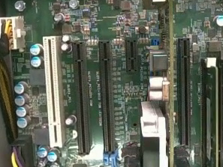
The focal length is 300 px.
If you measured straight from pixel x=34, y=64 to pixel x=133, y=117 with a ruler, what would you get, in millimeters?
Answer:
88 mm
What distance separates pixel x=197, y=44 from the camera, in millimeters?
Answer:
229 mm
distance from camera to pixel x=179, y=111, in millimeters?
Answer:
235 mm
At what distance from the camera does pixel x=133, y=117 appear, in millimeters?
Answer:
241 mm
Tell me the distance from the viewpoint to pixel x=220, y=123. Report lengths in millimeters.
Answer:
236 mm
